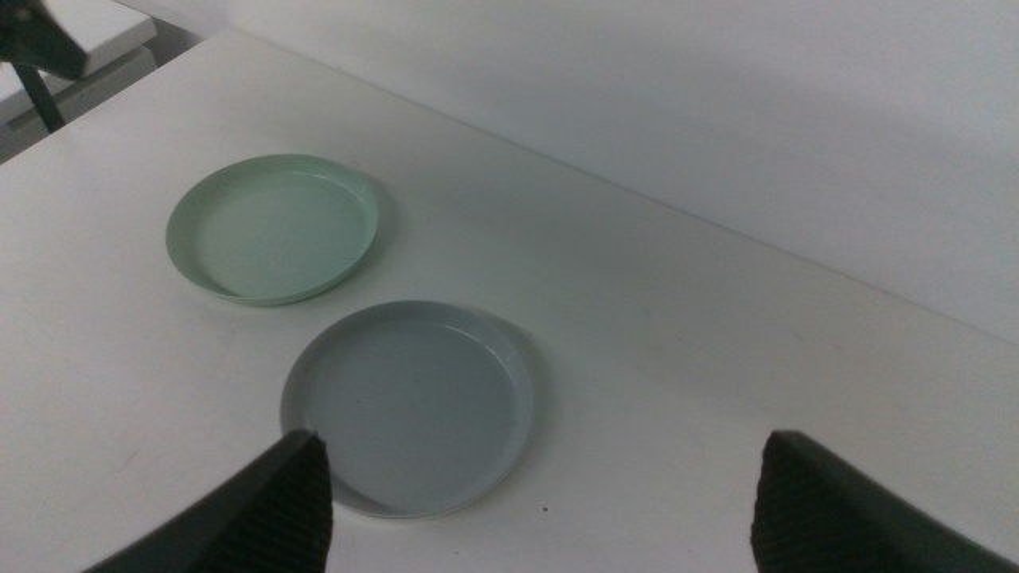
width of the mint green bowl at (274, 222) (cm): 18.3
the mint green bowl at (274, 222) depth from viewpoint (cm): 66.9
